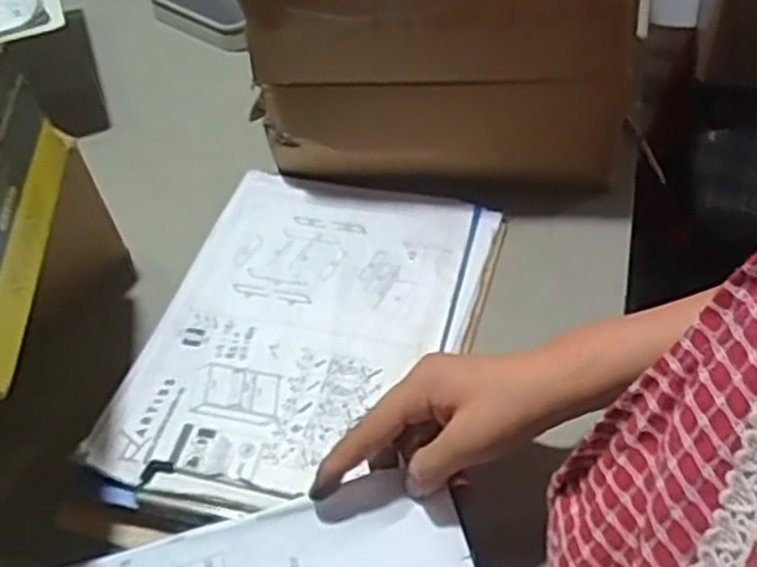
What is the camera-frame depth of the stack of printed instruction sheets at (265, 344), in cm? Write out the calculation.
Opposite edges: (392, 193), (194, 515)
Actual size across the view ~ 28.3 cm
Size in the image = sqrt((392 - 194)**2 + (515 - 193)**2) = 378 px
Focal length ~ 780 px
Depth = focal length * actual size / size in the image = 780 * 28.3 / 378 = 58.4 cm
